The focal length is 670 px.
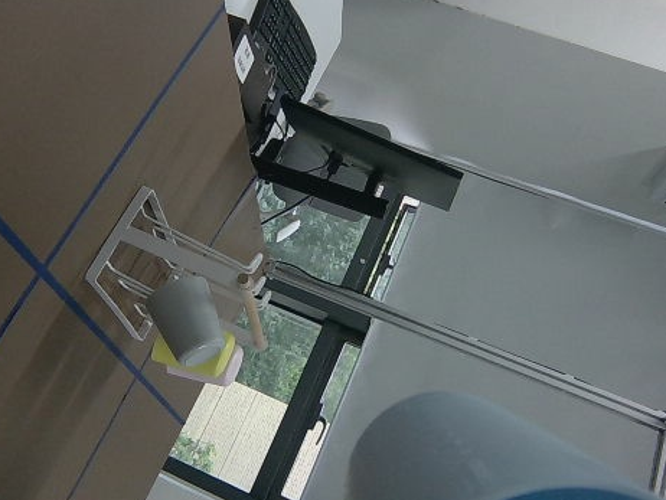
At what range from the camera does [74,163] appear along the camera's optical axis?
63.9 centimetres

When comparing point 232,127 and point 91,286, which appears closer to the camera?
point 91,286

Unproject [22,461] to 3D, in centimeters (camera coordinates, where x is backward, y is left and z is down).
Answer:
(-77.1, 35.9, 24.5)

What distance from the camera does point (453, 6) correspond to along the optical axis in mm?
2326

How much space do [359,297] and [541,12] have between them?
1.409 meters

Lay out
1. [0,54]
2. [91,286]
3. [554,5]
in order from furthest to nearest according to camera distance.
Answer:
[554,5] > [91,286] > [0,54]

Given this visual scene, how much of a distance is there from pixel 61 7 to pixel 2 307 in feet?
0.916

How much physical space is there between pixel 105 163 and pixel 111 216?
3.12 inches

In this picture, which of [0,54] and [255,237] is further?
[255,237]

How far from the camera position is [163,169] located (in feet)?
2.730

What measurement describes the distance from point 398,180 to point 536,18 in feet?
4.487

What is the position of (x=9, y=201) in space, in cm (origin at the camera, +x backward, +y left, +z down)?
(-56.8, 27.9, -4.2)

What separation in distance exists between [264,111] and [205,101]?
1.470 feet

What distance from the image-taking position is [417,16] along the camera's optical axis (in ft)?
7.959

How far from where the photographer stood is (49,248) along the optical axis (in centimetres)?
65.4

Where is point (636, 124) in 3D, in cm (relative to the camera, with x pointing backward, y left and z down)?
(-248.3, -111.0, -46.0)

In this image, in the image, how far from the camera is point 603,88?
7.841 feet

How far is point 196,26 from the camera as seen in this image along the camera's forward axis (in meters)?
0.771

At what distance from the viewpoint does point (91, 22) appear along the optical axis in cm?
58.1

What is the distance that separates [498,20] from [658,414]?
1453 mm

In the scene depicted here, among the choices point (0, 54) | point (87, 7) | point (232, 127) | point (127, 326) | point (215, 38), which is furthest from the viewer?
point (232, 127)

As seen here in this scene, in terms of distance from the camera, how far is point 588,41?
227.0 cm

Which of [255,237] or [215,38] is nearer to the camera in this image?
[215,38]
